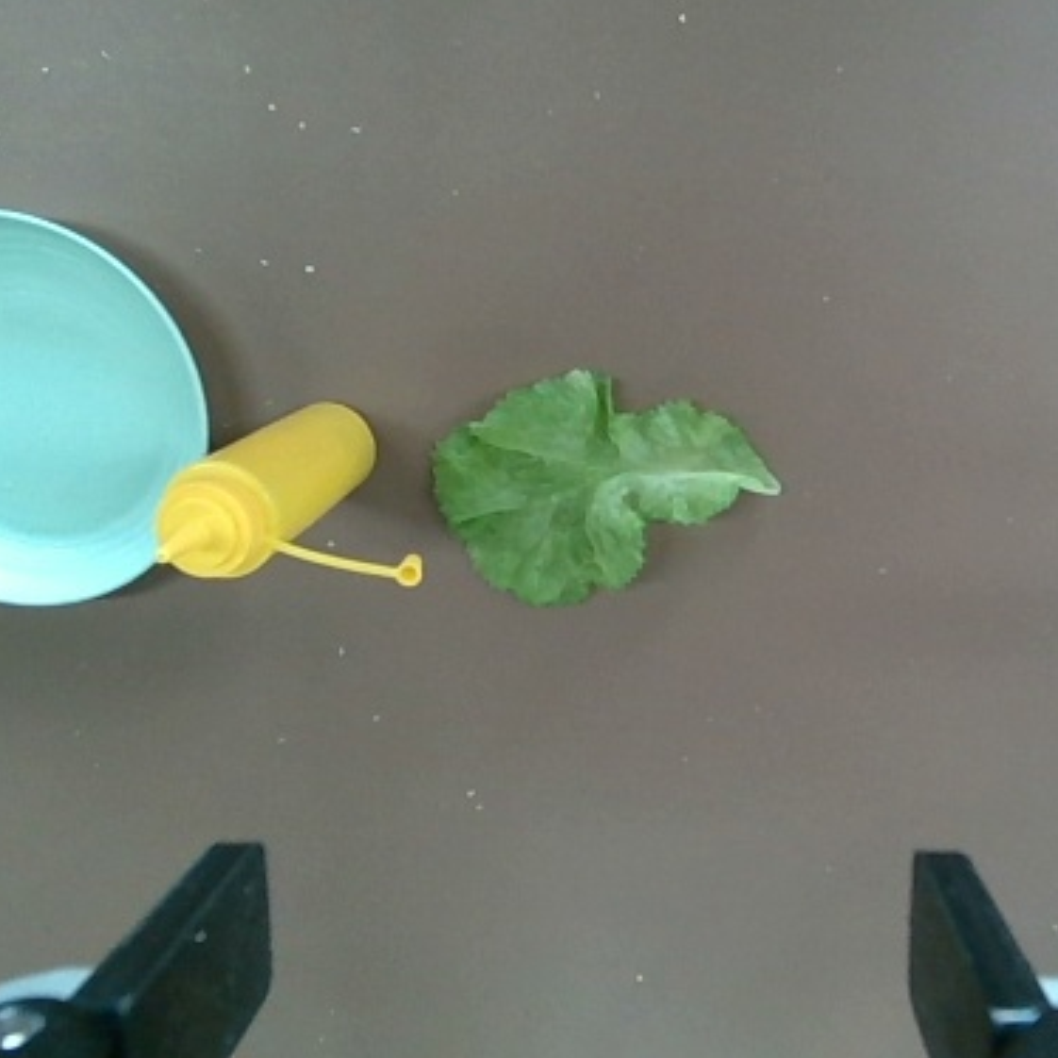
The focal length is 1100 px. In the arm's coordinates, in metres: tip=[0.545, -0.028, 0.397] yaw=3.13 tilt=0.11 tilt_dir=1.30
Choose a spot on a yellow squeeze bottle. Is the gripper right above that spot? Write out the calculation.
Yellow squeeze bottle: at (233, 513)
Going straight down, the gripper lands at: (664, 422)
Offset right in the image: about -0.159 m
Offset up in the image: about -0.009 m
Image right, in the arm's axes = (cos(yaw), sin(yaw)) = (cos(3.13), sin(3.13)) = (-1.000, 0.012)
Image up, in the arm's axes = (-sin(yaw), cos(yaw)) = (-0.012, -1.000)
Move = offset right * image right + offset up * image up = -0.159 * (-1.000, 0.012) + (-0.009) * (-0.012, -1.000) = (0.159, 0.007) m
New position = tip + move = (0.545, -0.028) + (0.159, 0.007) = (0.704, -0.021) m
Distance to move = sqrt(0.159^2 + 0.007^2) = 0.159 m
Lined up (within 0.02 m)? 0.159 >= 0.02, so no
